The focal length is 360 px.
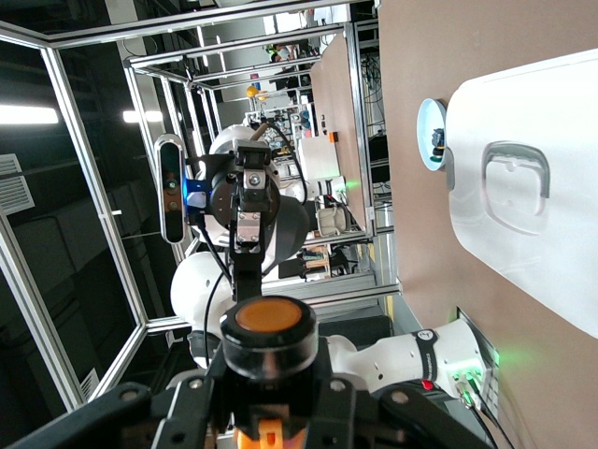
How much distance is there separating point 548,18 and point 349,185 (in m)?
2.151

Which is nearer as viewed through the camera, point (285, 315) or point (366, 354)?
point (285, 315)

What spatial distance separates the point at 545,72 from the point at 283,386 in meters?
0.343

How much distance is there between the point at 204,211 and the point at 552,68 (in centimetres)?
34.5

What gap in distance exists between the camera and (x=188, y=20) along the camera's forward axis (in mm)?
1268

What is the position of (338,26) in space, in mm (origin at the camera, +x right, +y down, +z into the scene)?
(205, -1094, 1973)

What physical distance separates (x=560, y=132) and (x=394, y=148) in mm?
1066

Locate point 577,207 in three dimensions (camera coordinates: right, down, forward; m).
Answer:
(0.233, -0.016, 0.301)

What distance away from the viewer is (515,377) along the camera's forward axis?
73.8 cm

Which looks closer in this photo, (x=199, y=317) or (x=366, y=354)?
(x=199, y=317)

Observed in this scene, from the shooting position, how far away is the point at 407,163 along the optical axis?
1.221 metres

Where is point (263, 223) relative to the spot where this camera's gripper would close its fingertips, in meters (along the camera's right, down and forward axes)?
(-0.027, -0.063, 0.191)

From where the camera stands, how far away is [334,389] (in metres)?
0.114

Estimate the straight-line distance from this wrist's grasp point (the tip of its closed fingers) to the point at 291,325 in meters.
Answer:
0.035

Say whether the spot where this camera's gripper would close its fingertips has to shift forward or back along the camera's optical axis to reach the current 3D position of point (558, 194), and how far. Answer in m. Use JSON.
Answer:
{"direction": "forward", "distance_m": 0.157}

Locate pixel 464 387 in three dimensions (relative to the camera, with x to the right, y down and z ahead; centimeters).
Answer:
(40.3, 39.8, 88.4)

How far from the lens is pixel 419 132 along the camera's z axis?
1.022 m

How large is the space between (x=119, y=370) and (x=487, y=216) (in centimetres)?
138.1

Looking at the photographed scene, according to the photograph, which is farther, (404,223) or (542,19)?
(404,223)

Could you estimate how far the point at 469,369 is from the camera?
86.8 cm

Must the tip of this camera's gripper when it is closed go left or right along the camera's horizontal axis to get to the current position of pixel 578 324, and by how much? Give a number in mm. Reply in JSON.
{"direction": "right", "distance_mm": 264}

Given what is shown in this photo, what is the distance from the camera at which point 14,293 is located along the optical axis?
95.4cm

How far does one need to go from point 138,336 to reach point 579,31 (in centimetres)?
166.2

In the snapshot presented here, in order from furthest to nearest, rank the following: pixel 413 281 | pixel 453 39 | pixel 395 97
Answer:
pixel 413 281 → pixel 395 97 → pixel 453 39

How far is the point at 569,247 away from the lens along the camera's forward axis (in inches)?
12.56

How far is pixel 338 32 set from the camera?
6.631ft

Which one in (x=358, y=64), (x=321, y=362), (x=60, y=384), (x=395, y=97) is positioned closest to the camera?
(x=321, y=362)
